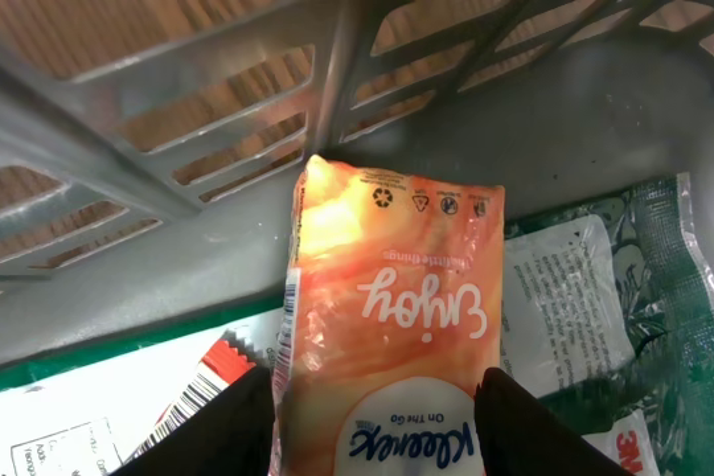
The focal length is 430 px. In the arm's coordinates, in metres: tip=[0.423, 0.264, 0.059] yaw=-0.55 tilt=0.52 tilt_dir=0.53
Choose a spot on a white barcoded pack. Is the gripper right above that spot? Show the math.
White barcoded pack: pixel (64, 417)
Where the gripper would land: (366, 390)
Error right in the picture ≈ -0.069 m
Error up in the picture ≈ -0.012 m
Picture right, in the arm's axes = (cos(yaw), sin(yaw)) = (cos(-0.55), sin(-0.55)) = (0.853, -0.523)
Picture up, in the arm's axes = (-sin(yaw), cos(yaw)) = (0.523, 0.853)
Move = error right × picture right + error up × picture up = -0.069 × (0.853, -0.523) + (-0.012) × (0.523, 0.853) = (-0.065, 0.026) m
Target = tip + move = (0.423, 0.264) + (-0.065, 0.026) = (0.358, 0.290) m
Distance to move = √((-0.065)² + 0.026²) = 0.070 m
Lined up (within 0.02 m)? 0.070 ≥ 0.02, so no
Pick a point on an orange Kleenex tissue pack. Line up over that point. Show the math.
Orange Kleenex tissue pack: pixel (389, 304)
Where the gripper would land: (366, 390)
Error right in the picture ≈ 0.003 m
Error up in the picture ≈ 0.020 m
Picture right, in the arm's axes = (cos(yaw), sin(yaw)) = (cos(-0.55), sin(-0.55)) = (0.853, -0.523)
Picture up, in the arm's axes = (-sin(yaw), cos(yaw)) = (0.523, 0.853)
Move = error right × picture right + error up × picture up = 0.003 × (0.853, -0.523) + 0.020 × (0.523, 0.853) = (0.013, 0.015) m
Target = tip + move = (0.423, 0.264) + (0.013, 0.015) = (0.436, 0.279) m
Distance to move = √(0.013² + 0.015²) = 0.01985 m
Lined up before the move (within 0.02 m)? 0.01985 < 0.02, so yes
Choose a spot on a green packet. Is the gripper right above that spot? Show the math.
Green packet: pixel (667, 317)
Where the gripper would land: (366, 390)
Error right in the picture ≈ 0.118 m
Error up in the picture ≈ 0.007 m
Picture right, in the arm's axes = (cos(yaw), sin(yaw)) = (cos(-0.55), sin(-0.55)) = (0.853, -0.523)
Picture up, in the arm's axes = (-sin(yaw), cos(yaw)) = (0.523, 0.853)
Move = error right × picture right + error up × picture up = 0.118 × (0.853, -0.523) + 0.007 × (0.523, 0.853) = (0.104, -0.056) m
Target = tip + move = (0.423, 0.264) + (0.104, -0.056) = (0.527, 0.208) m
Distance to move = √(0.104² + (-0.056)²) = 0.118 m
Lined up (within 0.02 m)? 0.118 ≥ 0.02, so no
